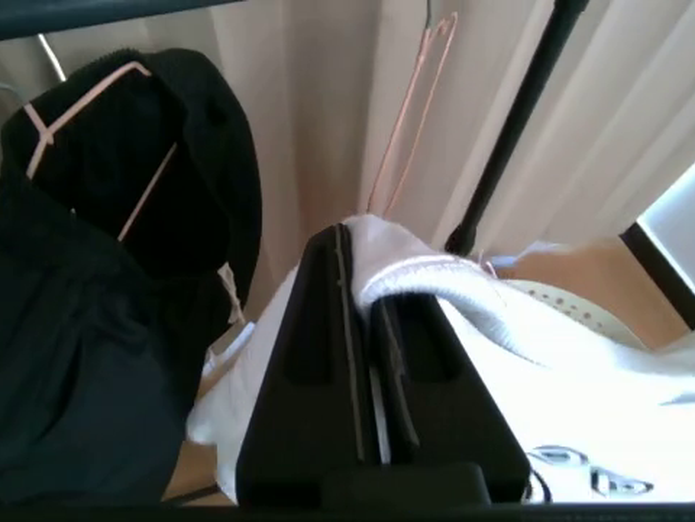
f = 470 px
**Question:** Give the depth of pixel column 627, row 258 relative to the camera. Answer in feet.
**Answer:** 5.6 ft

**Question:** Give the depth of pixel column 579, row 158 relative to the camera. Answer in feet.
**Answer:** 3.9 ft

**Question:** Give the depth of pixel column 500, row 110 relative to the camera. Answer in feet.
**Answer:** 3.1 ft

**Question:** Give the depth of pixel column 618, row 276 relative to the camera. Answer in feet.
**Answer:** 5.5 ft

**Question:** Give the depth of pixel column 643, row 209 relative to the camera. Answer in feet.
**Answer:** 5.2 ft

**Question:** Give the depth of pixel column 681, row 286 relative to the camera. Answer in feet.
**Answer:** 5.2 ft

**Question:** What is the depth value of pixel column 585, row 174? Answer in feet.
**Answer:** 4.1 ft

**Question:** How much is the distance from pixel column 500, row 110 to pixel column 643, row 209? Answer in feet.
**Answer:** 3.0 ft

